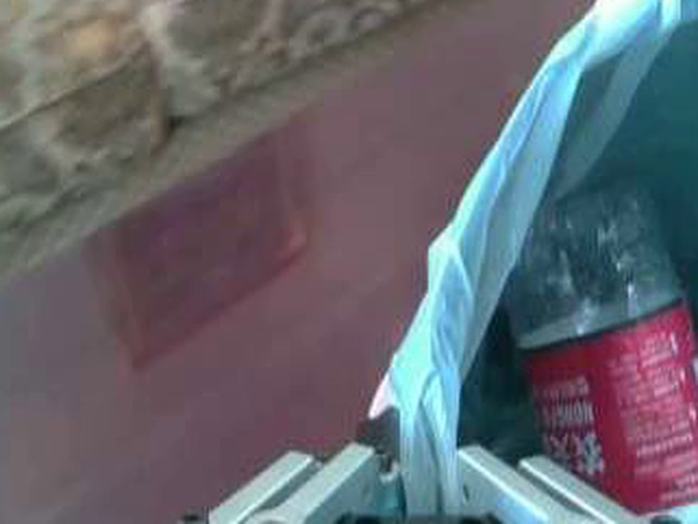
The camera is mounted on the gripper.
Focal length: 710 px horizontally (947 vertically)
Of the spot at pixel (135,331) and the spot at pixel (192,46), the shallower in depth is the spot at pixel (135,331).
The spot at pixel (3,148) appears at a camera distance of 0.973 m.
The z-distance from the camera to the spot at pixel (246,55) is 1.127 m.
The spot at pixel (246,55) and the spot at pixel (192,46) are 0.091 m apart.
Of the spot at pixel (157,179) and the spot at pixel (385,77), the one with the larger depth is the spot at pixel (157,179).
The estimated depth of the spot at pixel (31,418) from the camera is 0.589 m.
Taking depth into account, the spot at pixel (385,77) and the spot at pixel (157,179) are 0.464 m apart.
